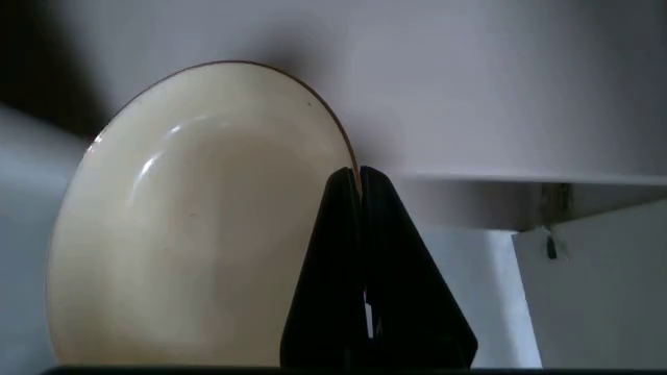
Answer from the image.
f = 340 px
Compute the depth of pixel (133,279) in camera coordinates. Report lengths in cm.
17.1 centimeters
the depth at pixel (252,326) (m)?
0.165 meters
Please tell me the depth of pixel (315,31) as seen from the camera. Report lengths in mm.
303 millimeters
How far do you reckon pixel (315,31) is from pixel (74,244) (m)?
0.243 meters
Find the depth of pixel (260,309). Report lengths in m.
0.167 meters
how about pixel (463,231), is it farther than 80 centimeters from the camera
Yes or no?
no
